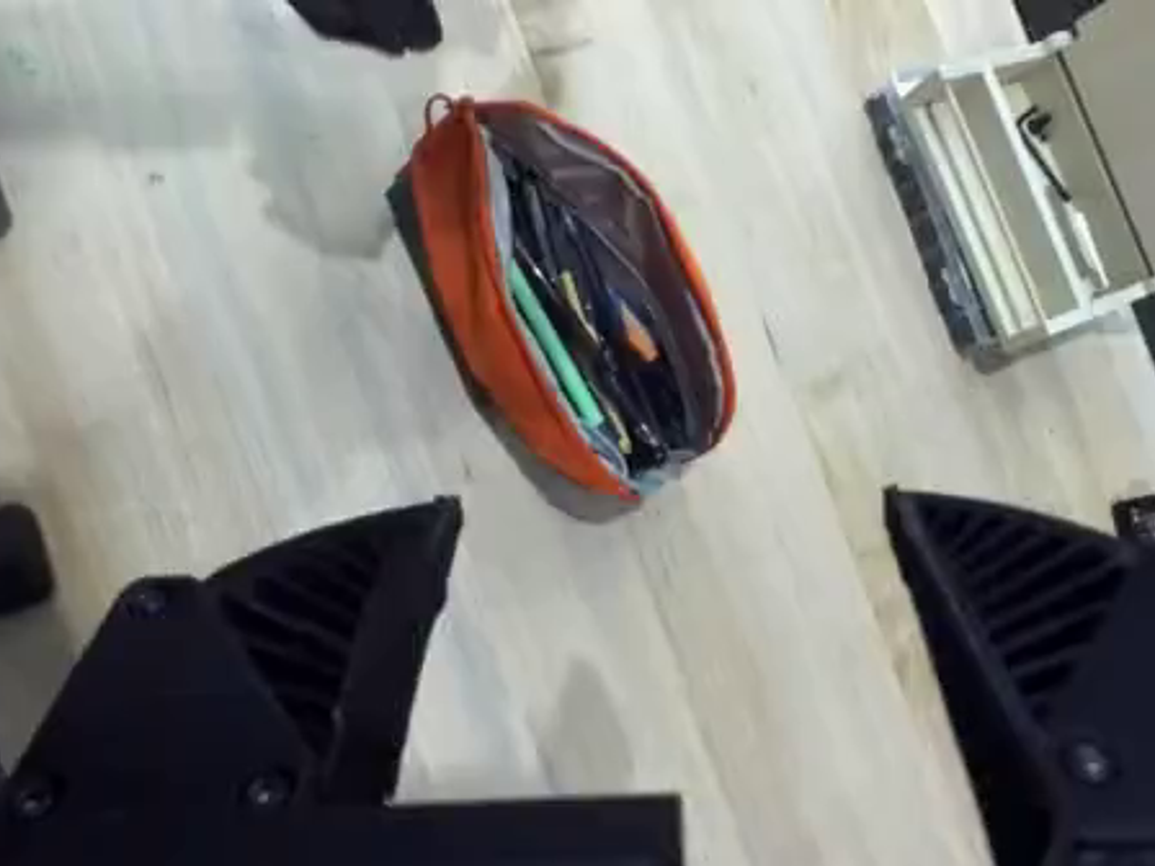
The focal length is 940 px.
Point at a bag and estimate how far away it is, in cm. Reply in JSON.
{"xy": [560, 274], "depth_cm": 51.6}
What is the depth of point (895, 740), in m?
0.580
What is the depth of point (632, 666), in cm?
52.8
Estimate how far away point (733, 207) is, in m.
0.614
